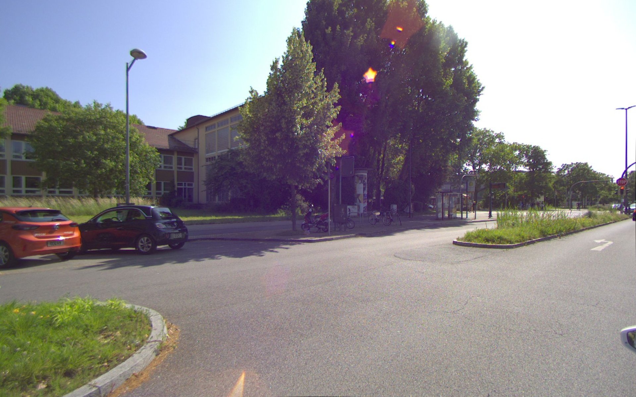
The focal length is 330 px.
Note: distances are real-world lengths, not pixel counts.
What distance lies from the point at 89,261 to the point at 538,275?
406 inches

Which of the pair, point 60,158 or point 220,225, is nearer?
point 220,225

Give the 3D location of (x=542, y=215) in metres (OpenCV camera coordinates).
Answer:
(10.76, 0.70, 15.81)

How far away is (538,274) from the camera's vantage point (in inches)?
255

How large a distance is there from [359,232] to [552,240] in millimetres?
7547

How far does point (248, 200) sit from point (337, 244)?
2358 centimetres

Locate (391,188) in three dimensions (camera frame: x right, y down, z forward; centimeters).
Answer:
(736, -128, 3393)

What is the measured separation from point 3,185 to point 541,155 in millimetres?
93861

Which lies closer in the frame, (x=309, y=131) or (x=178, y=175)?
(x=309, y=131)

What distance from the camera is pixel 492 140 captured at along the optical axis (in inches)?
3095

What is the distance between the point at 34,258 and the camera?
9.02 m

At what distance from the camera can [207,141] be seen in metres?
45.5

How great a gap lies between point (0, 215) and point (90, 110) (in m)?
23.2

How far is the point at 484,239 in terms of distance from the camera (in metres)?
10.7

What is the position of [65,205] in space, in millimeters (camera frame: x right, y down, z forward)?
(-17148, 306, 21945)

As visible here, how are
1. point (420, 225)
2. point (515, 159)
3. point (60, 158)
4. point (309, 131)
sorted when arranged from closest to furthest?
point (309, 131)
point (420, 225)
point (60, 158)
point (515, 159)

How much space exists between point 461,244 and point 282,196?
20220 mm

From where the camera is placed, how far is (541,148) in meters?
75.4

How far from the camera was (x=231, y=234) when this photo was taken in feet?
48.1

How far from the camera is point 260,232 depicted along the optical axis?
15.2 m

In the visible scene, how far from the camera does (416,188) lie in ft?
136

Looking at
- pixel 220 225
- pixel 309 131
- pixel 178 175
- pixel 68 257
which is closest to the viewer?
pixel 68 257

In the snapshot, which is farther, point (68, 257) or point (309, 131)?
point (309, 131)
